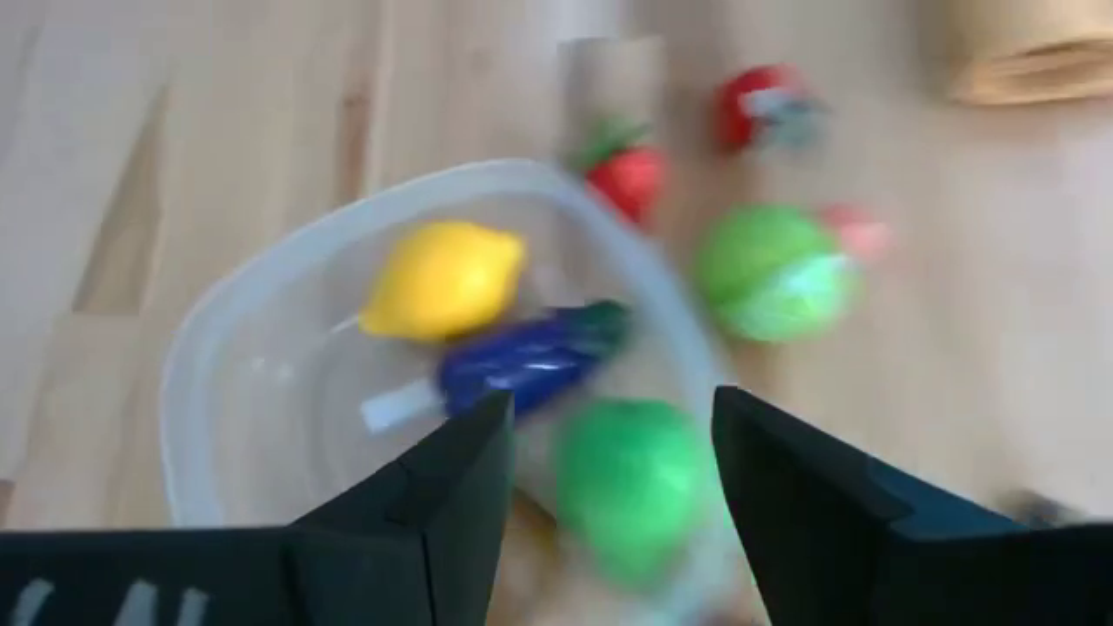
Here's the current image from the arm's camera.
Check whether the width of the yellow lemon at <446, 286> is under 2 cm. (Y/N)

N

distance from camera to the red strawberry at <628, 174> in cm?

21.0

